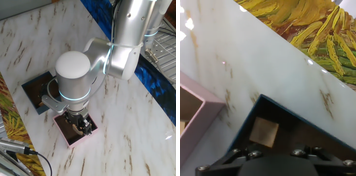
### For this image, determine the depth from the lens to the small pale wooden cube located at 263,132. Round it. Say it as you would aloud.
Eleven inches.

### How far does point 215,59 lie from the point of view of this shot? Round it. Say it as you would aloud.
Thirteen inches.

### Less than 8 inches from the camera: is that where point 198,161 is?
No.

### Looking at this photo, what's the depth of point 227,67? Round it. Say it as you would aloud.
Thirteen inches.

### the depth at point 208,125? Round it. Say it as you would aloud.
Twelve inches.

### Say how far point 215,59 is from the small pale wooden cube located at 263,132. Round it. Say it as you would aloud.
Five inches.

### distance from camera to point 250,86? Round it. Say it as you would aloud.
Twelve inches.

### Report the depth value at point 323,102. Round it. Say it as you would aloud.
Twelve inches.

